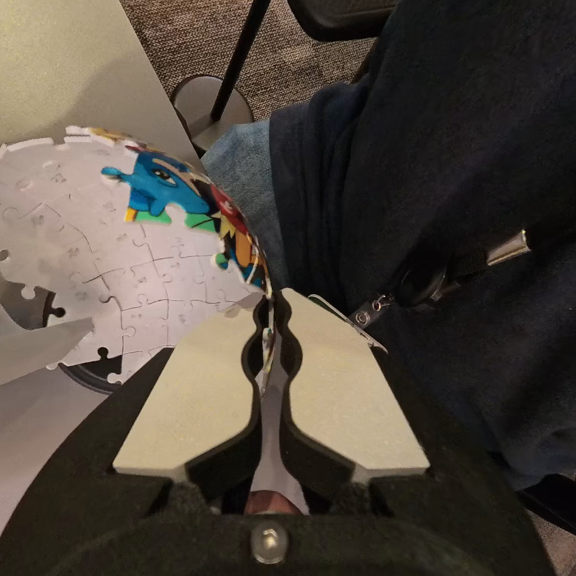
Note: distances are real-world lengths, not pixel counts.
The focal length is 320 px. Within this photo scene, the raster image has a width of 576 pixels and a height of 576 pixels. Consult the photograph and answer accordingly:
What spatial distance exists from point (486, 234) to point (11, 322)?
8.05 inches

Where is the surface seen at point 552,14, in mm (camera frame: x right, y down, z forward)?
(82, -84, 115)

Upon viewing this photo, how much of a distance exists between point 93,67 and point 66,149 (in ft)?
0.427

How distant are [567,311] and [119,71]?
0.269m

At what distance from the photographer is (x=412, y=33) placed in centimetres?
15.4

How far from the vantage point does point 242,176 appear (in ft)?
0.932

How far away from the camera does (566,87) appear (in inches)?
4.59

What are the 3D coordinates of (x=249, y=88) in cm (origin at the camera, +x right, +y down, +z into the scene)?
(-12.1, -58.0, 101.6)

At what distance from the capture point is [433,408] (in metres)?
0.074

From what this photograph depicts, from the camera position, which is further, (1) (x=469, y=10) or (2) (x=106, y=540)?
(1) (x=469, y=10)

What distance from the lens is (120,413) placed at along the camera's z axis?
69 millimetres

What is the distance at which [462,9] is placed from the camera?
134 millimetres

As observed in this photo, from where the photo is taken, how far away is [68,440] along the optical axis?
0.063 meters

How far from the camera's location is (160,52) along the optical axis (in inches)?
35.97

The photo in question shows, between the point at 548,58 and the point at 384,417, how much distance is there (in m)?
0.129

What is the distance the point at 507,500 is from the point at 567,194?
116 millimetres

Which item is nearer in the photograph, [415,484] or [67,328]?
[415,484]

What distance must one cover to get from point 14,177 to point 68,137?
33mm

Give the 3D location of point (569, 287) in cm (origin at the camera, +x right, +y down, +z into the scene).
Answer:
(11.6, 0.1, 13.9)

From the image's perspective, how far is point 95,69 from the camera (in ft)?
0.649
